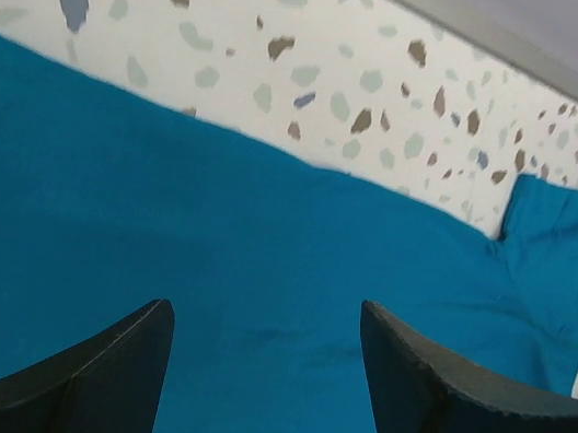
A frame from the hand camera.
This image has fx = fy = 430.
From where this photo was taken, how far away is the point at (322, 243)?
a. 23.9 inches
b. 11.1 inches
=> b
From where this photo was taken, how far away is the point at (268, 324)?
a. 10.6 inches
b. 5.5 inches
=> a
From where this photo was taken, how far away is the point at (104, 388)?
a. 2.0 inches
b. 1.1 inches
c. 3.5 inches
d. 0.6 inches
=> c
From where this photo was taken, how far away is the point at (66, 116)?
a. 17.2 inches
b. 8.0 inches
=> b
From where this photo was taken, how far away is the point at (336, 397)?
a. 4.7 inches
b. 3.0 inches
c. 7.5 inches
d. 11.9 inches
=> d
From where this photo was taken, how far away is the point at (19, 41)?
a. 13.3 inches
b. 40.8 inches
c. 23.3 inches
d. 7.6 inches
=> d
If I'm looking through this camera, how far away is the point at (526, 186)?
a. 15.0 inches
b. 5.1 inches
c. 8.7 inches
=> a
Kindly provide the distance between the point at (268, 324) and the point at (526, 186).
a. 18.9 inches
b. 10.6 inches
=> b
